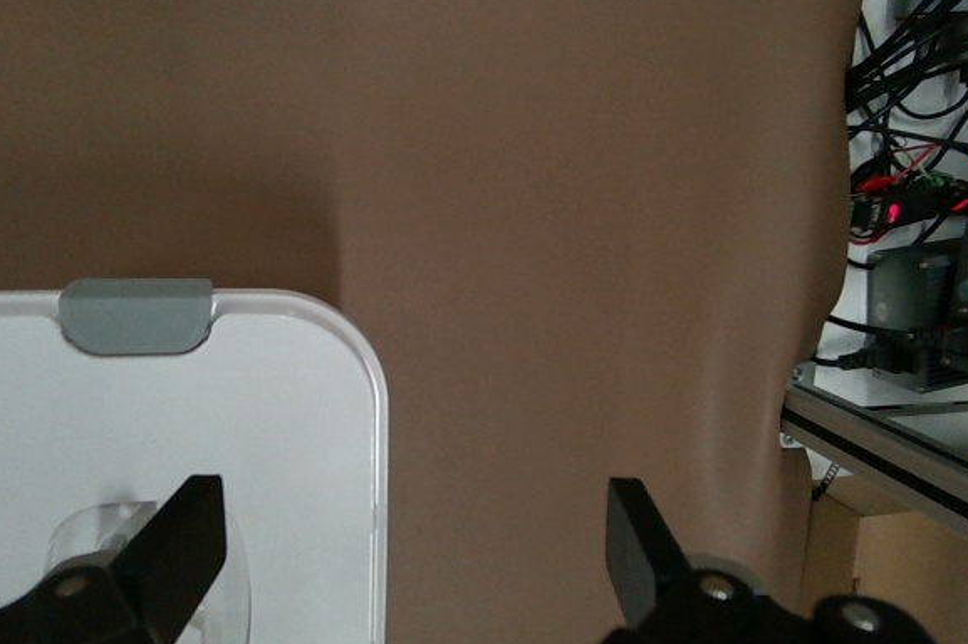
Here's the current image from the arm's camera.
[request] Relative to the gripper, how far over to the left or right is the white lid? Measure in inches. Return JSON. Positive means right.
[reply] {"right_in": -7.3}
[request] Relative to the gripper, how far over to the left or right is the grey clip? Measure in inches. Return JSON. Count right as positive.
[reply] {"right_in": -5.8}
[request] In the wrist image, what vertical offset does the grey clip have from the end effector's pointing axis? Measure in inches. Return JSON. Count up as positive.
[reply] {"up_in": 1.1}
[request] Quick one: depth of the white lid? Measure in inches. Return JSON.
[reply] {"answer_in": 11.9}
